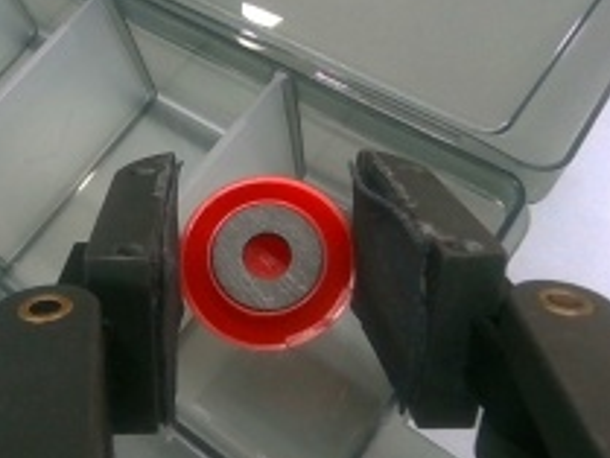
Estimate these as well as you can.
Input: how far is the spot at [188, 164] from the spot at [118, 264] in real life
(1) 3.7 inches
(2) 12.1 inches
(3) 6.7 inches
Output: 1
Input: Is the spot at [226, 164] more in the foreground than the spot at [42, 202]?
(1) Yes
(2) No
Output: 1
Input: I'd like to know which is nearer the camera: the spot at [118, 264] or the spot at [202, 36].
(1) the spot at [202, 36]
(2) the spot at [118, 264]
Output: 2
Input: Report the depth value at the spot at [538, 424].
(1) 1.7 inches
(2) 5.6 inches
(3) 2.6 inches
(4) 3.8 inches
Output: 3
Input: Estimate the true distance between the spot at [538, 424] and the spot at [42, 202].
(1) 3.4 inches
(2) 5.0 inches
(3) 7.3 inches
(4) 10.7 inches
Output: 2
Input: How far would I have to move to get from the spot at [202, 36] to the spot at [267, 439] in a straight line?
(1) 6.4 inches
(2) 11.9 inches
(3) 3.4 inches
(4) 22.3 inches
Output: 3
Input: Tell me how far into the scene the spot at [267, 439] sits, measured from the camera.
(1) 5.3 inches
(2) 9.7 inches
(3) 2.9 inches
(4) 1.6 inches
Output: 1
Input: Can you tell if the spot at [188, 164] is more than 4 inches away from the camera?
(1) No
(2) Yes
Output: 2
